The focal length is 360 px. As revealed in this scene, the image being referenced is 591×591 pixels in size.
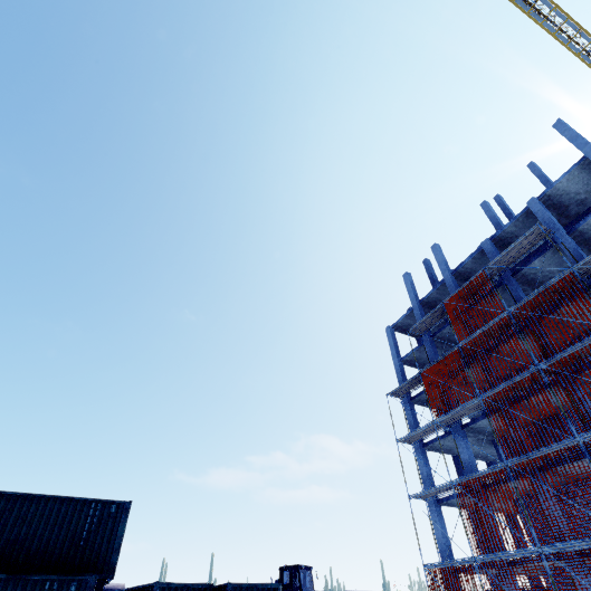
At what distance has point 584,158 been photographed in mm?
23944

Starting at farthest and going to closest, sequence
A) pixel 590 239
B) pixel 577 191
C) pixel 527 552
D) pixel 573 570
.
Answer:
1. pixel 577 191
2. pixel 590 239
3. pixel 527 552
4. pixel 573 570

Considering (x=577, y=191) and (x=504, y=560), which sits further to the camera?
(x=577, y=191)

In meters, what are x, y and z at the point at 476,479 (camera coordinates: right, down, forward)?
(11.21, 11.56, 21.91)

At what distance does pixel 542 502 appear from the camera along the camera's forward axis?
1920cm

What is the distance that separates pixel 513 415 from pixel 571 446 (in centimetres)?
284

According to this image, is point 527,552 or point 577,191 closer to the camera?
point 527,552

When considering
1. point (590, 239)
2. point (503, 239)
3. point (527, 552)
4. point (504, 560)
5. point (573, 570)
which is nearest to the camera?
point (573, 570)

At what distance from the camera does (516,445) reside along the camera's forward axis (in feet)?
70.2

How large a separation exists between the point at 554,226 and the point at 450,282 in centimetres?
828

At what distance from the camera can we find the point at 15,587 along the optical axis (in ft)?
33.8

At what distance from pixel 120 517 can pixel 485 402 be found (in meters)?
21.5

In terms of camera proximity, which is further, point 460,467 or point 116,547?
point 460,467

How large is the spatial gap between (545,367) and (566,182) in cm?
1354

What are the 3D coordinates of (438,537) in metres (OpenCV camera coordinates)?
(9.77, 16.73, 23.86)

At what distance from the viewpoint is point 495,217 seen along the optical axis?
33.7 m

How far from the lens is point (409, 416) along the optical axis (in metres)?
29.8

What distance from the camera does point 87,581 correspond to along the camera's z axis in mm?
11089

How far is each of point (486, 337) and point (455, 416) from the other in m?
5.79

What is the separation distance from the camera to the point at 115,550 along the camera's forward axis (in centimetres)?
1289

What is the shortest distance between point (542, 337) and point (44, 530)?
2507 centimetres

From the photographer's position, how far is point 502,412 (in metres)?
20.8

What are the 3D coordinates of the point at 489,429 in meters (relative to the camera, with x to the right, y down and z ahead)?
(13.84, 9.71, 25.44)
